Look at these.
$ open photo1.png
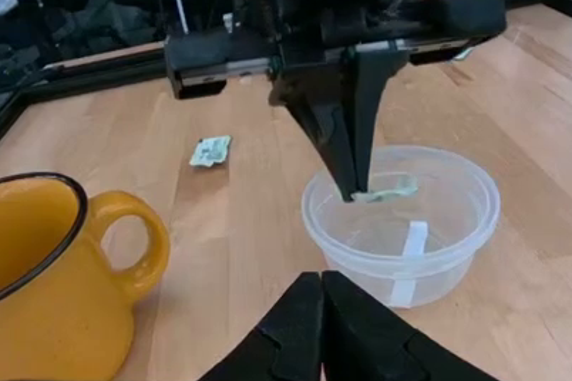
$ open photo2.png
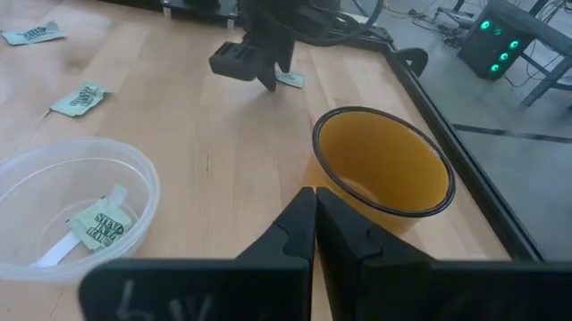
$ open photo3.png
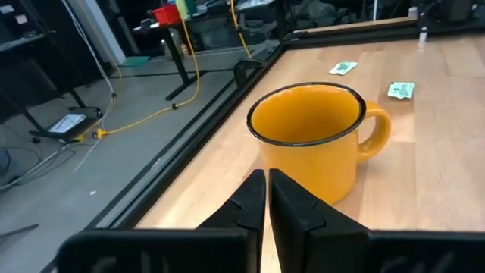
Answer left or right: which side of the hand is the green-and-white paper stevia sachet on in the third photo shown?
right
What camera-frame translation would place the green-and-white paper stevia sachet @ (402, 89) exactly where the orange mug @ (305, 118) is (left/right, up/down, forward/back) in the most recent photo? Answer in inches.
7.1 in to the left, 2.2 in down and 3.9 in back
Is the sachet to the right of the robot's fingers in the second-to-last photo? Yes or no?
no
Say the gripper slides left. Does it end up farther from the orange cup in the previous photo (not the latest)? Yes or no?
yes
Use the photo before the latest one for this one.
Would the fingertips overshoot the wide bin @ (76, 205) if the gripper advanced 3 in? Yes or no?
no
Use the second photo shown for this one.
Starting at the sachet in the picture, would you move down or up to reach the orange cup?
up
